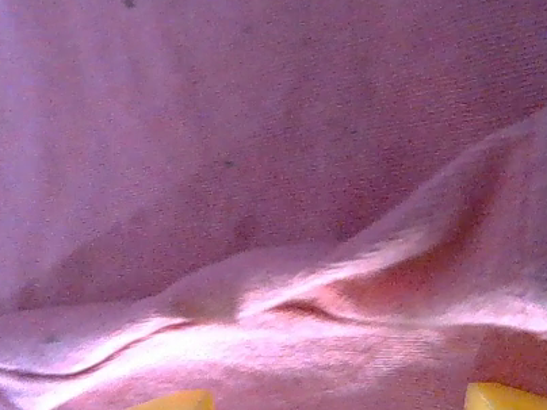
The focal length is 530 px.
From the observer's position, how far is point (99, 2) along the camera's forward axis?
0.121 metres

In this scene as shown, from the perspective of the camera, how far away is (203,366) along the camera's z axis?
12.4cm

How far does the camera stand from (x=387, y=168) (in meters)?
0.095

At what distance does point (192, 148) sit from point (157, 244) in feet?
0.087

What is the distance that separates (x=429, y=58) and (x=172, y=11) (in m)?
0.055

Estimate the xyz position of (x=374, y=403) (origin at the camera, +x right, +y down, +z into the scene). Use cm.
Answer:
(2.1, 4.2, 10.8)

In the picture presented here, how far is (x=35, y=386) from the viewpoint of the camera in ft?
0.446

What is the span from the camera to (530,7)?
7.7 centimetres

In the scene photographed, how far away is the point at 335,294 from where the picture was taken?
0.096 meters

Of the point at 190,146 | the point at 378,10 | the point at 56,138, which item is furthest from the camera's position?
the point at 56,138

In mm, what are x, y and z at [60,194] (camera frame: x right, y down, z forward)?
(-55, -3, 143)

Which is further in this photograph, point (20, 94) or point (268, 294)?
point (20, 94)

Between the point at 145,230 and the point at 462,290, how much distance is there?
3.03 inches

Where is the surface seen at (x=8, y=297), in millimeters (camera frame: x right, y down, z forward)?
(-78, 27, 165)

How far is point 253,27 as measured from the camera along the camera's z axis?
0.103 metres

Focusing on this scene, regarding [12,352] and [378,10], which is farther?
[12,352]

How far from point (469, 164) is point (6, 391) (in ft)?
0.414

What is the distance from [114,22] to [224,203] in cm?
4.7

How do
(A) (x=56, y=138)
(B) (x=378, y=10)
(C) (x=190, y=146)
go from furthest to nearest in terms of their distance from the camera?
(A) (x=56, y=138) > (C) (x=190, y=146) > (B) (x=378, y=10)

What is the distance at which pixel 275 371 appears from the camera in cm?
11.8

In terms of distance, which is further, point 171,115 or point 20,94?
point 20,94

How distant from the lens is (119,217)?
133 mm

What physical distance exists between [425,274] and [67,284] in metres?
0.102
